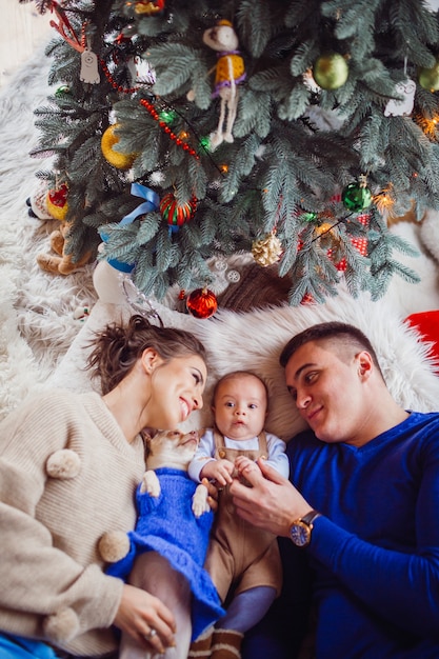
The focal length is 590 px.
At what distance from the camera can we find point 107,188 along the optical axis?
1.75m

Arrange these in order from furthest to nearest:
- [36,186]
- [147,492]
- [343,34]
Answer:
[36,186], [147,492], [343,34]

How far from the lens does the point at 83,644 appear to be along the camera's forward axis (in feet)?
3.73

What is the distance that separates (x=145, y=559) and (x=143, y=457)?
251 millimetres

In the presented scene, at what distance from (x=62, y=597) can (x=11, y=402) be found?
73cm

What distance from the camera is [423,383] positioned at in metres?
1.61

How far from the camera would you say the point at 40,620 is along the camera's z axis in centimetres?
109

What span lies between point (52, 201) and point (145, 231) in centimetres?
76

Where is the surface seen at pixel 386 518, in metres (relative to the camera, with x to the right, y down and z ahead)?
(0.37, 0.41, 1.30)

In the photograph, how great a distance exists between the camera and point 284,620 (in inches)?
53.5

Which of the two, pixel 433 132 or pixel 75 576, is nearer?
pixel 75 576

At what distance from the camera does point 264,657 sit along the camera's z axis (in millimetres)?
1267

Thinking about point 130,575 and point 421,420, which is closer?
point 130,575

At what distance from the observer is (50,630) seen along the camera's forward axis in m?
1.07

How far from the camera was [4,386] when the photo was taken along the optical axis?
1.73 meters

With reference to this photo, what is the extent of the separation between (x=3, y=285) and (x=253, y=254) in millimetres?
956

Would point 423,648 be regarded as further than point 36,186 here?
No

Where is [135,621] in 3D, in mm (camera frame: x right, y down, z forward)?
(-157, 544, 1106)

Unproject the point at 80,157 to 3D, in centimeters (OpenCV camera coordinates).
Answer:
(-38, -46, 161)

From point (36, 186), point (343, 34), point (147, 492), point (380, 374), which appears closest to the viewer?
point (343, 34)

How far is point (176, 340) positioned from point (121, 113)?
56cm

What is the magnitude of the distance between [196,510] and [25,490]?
378mm

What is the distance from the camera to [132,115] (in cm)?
138
